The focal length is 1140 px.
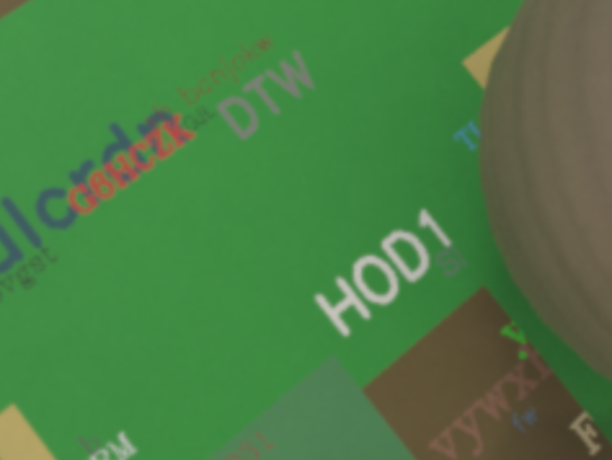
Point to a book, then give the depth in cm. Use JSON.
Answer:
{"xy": [210, 153], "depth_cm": 13.2}

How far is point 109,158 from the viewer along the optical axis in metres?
0.128

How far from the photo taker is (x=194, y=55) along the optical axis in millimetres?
134

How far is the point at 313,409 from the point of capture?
0.421 ft

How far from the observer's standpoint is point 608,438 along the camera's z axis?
0.454 feet

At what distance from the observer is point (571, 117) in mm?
103

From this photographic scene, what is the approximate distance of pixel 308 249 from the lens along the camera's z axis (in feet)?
0.435

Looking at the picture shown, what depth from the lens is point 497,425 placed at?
135 millimetres
